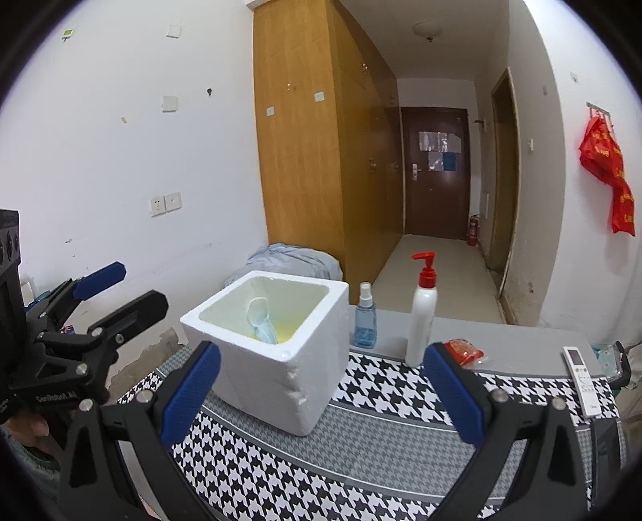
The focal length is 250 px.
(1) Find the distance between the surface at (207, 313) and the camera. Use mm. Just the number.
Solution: 313
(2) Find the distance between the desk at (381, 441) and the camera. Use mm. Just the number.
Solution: 266
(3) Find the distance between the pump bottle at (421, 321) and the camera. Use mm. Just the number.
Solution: 346
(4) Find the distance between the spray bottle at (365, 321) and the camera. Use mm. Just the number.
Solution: 432
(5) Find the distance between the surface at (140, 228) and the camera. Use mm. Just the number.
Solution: 883
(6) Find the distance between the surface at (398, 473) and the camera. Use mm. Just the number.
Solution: 215
